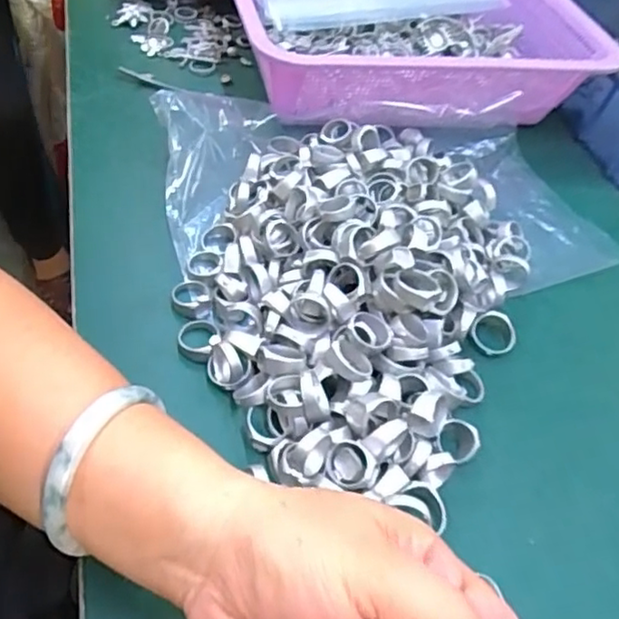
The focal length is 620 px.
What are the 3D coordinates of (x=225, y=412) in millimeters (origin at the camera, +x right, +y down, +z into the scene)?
(-49, 55, 346)

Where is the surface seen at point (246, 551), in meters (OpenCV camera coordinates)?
(-0.022, 0.076, 0.208)

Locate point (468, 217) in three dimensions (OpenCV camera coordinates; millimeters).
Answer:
(107, -67, 454)

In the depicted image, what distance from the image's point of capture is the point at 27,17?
914mm

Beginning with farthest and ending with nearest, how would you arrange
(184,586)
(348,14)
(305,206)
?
(348,14)
(305,206)
(184,586)

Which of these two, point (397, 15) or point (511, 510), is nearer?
point (511, 510)

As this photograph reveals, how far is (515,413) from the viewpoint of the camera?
1.272 ft

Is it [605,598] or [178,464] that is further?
[605,598]

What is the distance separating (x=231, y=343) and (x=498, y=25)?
0.43 metres

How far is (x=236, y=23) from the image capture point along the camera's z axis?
59.8 cm

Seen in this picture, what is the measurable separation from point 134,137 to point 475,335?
0.28 m

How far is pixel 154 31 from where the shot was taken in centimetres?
56.1

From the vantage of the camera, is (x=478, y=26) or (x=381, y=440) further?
(x=478, y=26)

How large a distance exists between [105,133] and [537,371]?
0.35 meters

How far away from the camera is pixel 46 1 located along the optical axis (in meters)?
0.79

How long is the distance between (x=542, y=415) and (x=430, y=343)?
0.254 feet

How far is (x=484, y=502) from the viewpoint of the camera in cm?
34.8

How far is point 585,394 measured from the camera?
0.41 meters

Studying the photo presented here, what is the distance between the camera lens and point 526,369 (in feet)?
1.34

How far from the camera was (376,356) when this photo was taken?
0.36m

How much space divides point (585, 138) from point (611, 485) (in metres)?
0.32

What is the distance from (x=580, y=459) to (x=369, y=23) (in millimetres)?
401

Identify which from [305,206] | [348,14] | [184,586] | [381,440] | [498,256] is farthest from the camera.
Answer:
[348,14]
